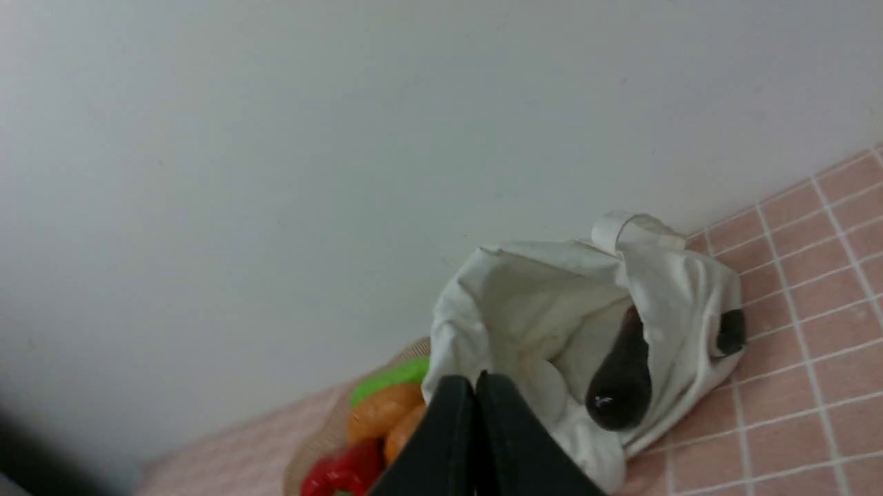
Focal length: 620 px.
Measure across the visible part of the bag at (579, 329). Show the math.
Physical size ≈ 19.3 cm
Edge pixels: (460, 269), (706, 393)
Size in pixels = √((706 - 460)² + (393 - 269)²) = 275 px
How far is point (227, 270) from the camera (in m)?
0.737
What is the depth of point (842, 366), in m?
0.402
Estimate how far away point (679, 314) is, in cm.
44.6
